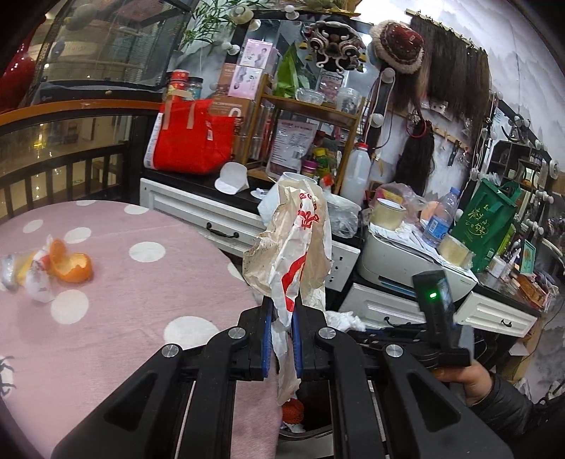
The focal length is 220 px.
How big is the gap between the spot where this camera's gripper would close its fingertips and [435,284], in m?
0.164

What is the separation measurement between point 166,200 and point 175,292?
1.610 ft

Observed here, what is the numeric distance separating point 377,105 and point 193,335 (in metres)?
0.892

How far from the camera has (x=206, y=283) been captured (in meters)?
0.321

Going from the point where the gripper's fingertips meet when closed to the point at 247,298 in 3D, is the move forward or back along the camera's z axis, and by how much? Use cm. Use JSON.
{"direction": "forward", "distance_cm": 18.9}

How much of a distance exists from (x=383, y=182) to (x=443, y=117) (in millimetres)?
465

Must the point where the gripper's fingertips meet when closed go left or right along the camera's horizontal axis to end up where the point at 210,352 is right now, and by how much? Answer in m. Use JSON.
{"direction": "left", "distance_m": 0.025}

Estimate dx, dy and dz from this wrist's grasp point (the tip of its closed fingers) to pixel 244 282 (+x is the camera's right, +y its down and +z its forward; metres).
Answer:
(-0.064, 0.041, 0.218)

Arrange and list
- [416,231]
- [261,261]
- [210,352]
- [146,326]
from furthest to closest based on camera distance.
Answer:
[416,231] → [146,326] → [261,261] → [210,352]

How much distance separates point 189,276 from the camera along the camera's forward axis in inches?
12.63

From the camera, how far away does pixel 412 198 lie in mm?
638

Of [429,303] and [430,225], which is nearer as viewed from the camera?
[429,303]

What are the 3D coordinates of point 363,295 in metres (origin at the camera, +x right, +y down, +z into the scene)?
(0.245, 0.180, 0.617)

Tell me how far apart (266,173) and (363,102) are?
1.408 feet

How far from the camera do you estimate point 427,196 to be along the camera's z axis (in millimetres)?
807

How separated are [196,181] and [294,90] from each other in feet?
1.498

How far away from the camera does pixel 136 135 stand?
3.145 ft

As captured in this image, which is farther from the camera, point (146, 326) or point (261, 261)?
point (146, 326)

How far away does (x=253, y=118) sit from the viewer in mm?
636

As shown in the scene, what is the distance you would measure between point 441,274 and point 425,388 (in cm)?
19.4

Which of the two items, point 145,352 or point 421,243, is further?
point 421,243

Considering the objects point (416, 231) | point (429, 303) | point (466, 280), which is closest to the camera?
point (429, 303)

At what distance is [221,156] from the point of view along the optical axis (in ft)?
2.308

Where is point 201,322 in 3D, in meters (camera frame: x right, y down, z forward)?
(-0.107, 0.111, 0.253)

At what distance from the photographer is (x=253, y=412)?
0.164 m

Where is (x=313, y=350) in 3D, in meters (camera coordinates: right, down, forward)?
(0.011, 0.042, 0.073)

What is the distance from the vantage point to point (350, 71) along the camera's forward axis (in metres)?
0.719
